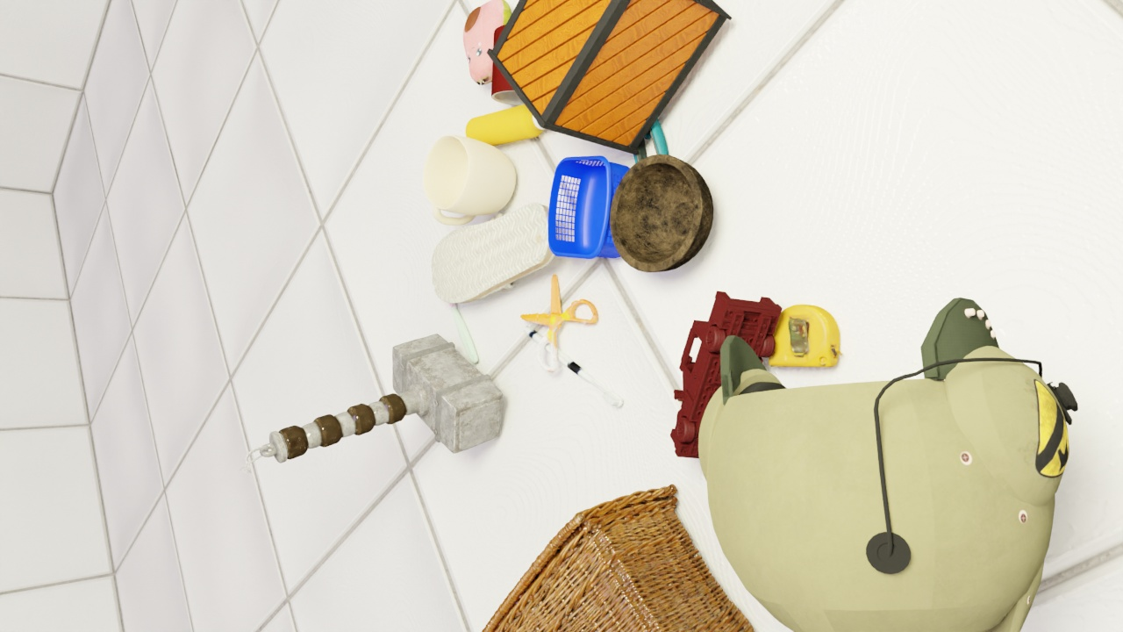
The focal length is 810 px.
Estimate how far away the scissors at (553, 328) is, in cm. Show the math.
Edges: (595, 305), (545, 369)
Physical size across the view: about 9.9 cm
Size in pixels = sqrt((595 - 545)^2 + (369 - 305)^2) = 81 px
Depth = focal length * physical size / size in pixels = 810 * 9.9 / 81 = 99.0 cm
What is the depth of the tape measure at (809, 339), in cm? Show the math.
Edges: (773, 336), (840, 336)
Physical size across the view: about 6.1 cm
Size in pixels = 840 - 773 = 67 px
Depth = focal length * physical size / size in pixels = 810 * 6.1 / 67 = 73.7 cm
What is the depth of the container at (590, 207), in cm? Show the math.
Edges: (588, 156), (588, 258)
Physical size across the view: about 11.8 cm
Size in pixels = 258 - 156 = 102 px
Depth = focal length * physical size / size in pixels = 810 * 11.8 / 102 = 93.7 cm
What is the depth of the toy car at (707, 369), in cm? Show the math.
Edges: (781, 307), (675, 452)
Physical size across the view: about 17.4 cm
Size in pixels = sqrt((781 - 675)^2 + (452 - 307)^2) = 180 px
Depth = focal length * physical size / size in pixels = 810 * 17.4 / 180 = 78.3 cm
